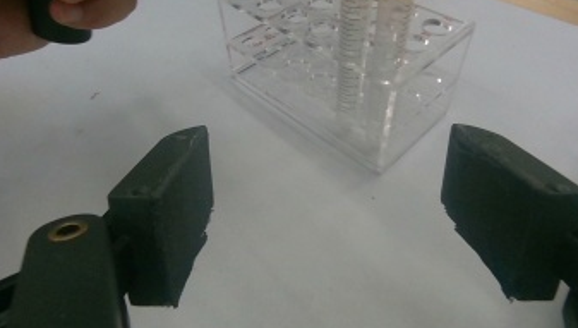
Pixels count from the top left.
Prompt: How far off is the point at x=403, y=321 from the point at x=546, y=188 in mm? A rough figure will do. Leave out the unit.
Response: 131

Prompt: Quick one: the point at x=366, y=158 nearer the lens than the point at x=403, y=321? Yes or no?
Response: no

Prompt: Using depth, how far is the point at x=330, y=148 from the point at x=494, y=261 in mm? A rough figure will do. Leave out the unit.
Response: 176

